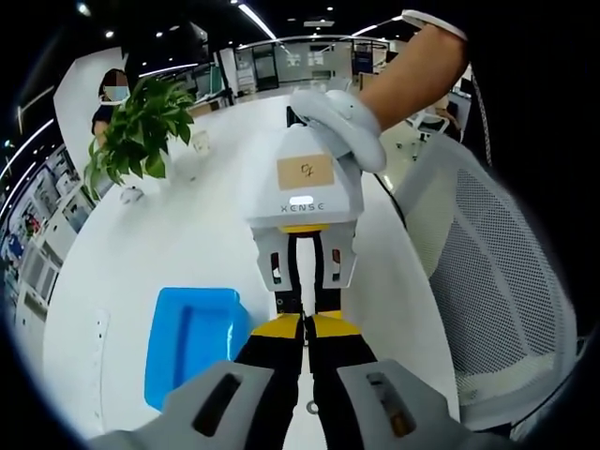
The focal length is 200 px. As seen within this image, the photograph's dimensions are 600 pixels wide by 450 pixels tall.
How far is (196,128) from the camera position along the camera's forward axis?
0.971m

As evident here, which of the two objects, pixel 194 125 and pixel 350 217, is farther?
pixel 194 125

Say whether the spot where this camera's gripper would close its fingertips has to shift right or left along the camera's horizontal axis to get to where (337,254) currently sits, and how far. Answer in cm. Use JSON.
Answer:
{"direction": "right", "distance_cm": 2.4}

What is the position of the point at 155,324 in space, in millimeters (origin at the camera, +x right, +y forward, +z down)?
(-187, 173, 123)

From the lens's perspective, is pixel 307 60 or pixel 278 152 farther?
pixel 307 60

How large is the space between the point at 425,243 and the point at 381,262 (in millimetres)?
110

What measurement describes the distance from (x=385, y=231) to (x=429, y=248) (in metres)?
0.091

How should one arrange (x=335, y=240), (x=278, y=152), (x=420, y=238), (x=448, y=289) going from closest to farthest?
1. (x=278, y=152)
2. (x=335, y=240)
3. (x=448, y=289)
4. (x=420, y=238)

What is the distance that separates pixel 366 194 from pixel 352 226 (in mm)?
247

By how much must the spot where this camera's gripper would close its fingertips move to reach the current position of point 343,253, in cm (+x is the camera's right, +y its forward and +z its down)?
(2.8, 4.1, -3.7)

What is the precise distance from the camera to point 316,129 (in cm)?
9.4

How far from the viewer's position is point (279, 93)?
4495mm

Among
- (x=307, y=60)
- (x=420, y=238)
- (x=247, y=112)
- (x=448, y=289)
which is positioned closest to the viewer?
(x=448, y=289)

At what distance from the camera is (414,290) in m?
0.232

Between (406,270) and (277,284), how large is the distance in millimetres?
194

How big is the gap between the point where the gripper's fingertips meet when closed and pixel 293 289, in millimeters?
49

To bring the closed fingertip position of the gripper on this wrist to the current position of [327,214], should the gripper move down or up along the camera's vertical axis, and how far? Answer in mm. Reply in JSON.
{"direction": "up", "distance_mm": 64}

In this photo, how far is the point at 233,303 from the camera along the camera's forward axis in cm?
19.7

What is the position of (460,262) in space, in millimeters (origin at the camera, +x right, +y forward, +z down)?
(242, 233, 55)

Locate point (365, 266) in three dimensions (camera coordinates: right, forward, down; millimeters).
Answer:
(87, 269, 57)

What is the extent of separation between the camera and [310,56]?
419.7 cm

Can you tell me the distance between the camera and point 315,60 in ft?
14.072

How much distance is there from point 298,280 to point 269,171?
0.112 m

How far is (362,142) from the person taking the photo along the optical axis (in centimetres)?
8.8

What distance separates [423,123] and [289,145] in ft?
6.877

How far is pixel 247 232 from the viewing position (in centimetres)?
33.8

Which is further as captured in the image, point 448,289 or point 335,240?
point 448,289
